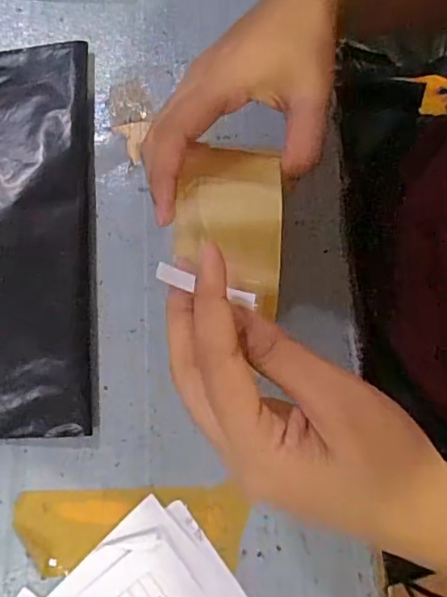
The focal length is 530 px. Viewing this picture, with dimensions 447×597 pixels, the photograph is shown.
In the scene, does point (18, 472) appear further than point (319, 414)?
Yes

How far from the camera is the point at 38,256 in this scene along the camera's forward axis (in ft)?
1.155

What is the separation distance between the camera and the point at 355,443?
0.648ft

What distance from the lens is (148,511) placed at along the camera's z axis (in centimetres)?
35.1

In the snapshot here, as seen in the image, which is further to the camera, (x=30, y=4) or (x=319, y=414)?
(x=30, y=4)

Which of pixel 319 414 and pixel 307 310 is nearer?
pixel 319 414

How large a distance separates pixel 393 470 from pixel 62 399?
0.218 meters

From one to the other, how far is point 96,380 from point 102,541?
9.4 cm

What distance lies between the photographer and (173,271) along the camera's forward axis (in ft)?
0.718

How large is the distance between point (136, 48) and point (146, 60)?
0.042ft

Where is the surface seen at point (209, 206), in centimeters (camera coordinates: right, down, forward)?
(-0.8, -4.7, 25.3)

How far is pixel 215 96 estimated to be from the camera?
233 mm

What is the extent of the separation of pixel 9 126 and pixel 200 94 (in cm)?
19.2

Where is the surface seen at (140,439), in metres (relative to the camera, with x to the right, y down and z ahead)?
(-0.056, 0.085, 0.357)

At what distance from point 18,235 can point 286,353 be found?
0.746 ft

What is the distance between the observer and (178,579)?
34.8cm

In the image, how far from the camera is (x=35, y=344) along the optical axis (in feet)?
1.146

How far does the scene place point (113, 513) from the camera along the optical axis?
1.148 feet

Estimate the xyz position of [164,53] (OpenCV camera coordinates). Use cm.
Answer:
(-4.7, -19.2, 38.2)

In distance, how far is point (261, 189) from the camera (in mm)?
257

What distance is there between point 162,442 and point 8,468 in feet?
0.326
